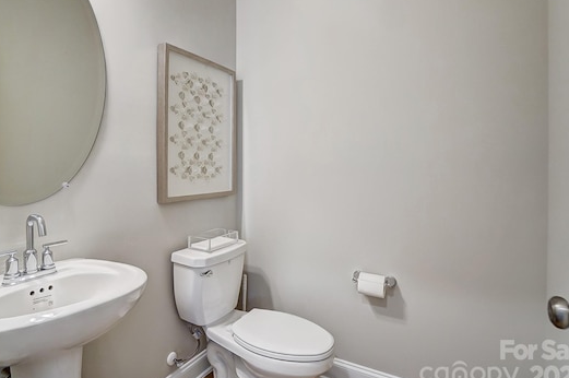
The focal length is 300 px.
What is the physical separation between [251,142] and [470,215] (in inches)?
49.4

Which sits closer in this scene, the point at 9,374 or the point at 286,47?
the point at 9,374

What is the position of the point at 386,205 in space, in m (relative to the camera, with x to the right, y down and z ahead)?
(0.52, 0.08, 1.63)

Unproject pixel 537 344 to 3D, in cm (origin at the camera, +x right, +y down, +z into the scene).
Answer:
(108, 66, 142)

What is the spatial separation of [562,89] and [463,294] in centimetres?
94

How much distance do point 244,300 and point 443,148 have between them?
1.45m

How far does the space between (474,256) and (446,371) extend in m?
0.59

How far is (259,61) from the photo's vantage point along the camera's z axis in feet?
6.22

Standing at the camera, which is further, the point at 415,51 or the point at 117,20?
the point at 415,51

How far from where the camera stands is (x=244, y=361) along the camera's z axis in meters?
1.46

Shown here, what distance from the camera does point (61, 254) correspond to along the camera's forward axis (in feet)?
3.61

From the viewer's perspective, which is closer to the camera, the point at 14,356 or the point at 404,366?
the point at 14,356

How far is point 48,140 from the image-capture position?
1.06m

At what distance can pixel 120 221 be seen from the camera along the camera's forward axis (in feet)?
4.25

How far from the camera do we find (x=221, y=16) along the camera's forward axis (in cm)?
182

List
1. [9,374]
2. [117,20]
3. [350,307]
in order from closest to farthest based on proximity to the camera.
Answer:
[9,374] → [117,20] → [350,307]

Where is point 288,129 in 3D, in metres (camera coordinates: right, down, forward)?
(0.02, -0.37, 1.84)

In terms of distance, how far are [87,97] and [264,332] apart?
4.18 ft

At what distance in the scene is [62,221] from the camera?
110 centimetres

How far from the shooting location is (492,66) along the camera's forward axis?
1396 millimetres

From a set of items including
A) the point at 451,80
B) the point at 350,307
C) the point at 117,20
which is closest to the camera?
the point at 117,20

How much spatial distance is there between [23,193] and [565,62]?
75.4 inches

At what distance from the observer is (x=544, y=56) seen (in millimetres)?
1312
